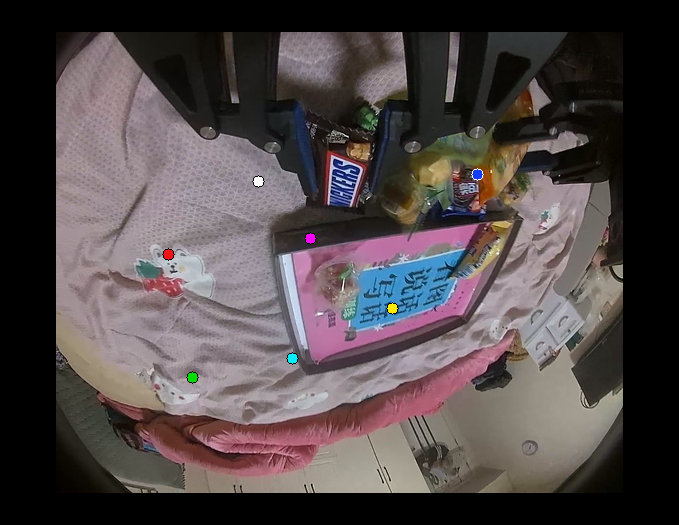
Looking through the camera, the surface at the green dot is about 21 centimeters away.
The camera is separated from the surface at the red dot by 14 centimeters.
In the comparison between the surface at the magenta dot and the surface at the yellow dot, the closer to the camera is the surface at the magenta dot.
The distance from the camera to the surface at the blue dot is 13 centimeters.
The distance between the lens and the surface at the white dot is 14 centimeters.
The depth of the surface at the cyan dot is 28 centimeters.
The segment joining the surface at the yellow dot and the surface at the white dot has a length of 23 centimeters.
